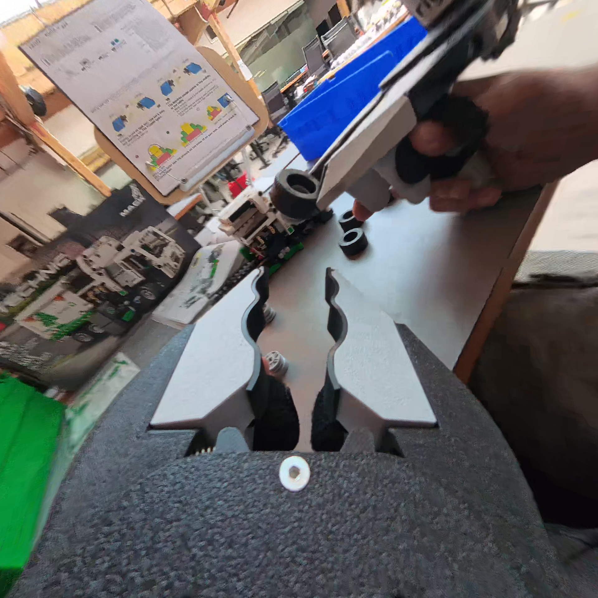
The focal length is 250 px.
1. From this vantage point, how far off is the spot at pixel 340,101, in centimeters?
45.0cm
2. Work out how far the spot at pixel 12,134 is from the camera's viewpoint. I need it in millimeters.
4861mm
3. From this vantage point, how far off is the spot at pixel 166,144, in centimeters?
55.3cm
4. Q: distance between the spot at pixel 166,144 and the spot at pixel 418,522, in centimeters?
70.8cm
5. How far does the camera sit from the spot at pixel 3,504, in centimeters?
24.6cm
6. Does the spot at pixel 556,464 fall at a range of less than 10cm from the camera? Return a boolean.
False
